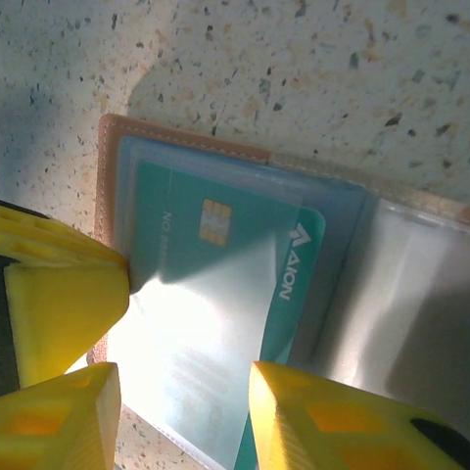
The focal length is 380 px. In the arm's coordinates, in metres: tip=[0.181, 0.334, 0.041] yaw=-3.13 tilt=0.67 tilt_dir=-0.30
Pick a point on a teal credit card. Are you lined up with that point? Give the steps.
Teal credit card: pixel (187, 211)
Where the gripper would land if lowered vertically: (216, 354)
Offset right in the image ≈ -0.010 m
Offset up in the image ≈ 0.038 m
Image right, in the arm's axes = (cos(yaw), sin(yaw)) = (cos(-3.13), sin(-3.13)) = (-1.000, -0.012)
Image up, in the arm's axes = (-sin(yaw), cos(yaw)) = (0.012, -1.000)
Move = offset right × image right + offset up × image up = -0.010 × (-1.000, -0.012) + 0.038 × (0.012, -1.000) = (0.010, -0.038) m
Target = tip + move = (0.181, 0.334) + (0.010, -0.038) = (0.191, 0.296) m
Length of the move = √(0.010² + (-0.038)²) = 0.039 m
Lined up (within 0.02 m)? 0.039 ≥ 0.02, so no
